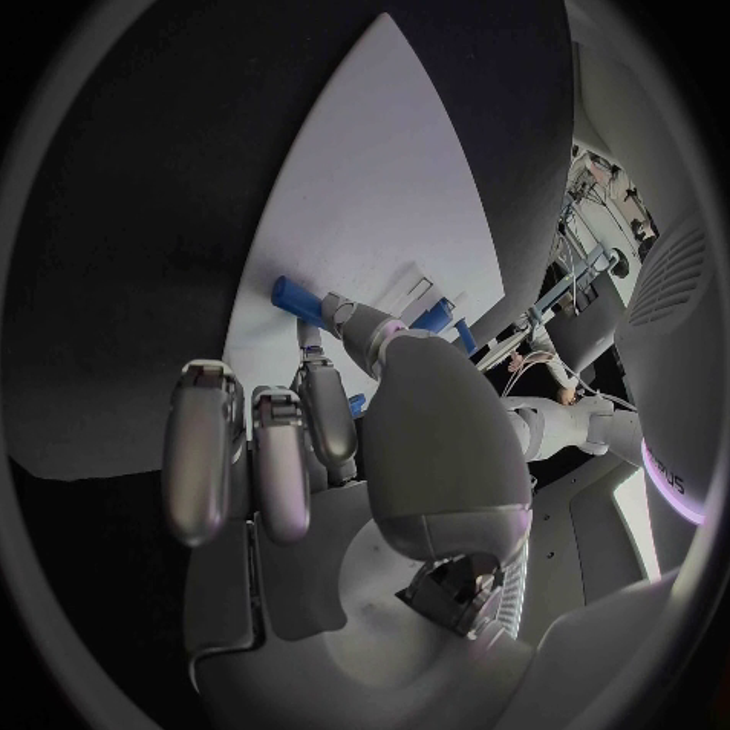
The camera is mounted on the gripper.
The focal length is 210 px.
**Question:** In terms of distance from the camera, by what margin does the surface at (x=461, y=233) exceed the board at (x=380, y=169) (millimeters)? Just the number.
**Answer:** 63

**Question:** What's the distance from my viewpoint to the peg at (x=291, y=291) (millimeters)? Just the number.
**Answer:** 104

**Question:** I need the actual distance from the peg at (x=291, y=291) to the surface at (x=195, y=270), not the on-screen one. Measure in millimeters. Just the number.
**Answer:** 53

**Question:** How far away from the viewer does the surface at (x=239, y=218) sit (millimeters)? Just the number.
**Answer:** 73

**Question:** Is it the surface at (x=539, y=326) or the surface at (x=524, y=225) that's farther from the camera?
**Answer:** surface at (x=539, y=326)

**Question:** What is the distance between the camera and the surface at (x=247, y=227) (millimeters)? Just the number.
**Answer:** 78

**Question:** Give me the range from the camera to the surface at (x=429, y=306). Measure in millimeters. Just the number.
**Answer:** 178

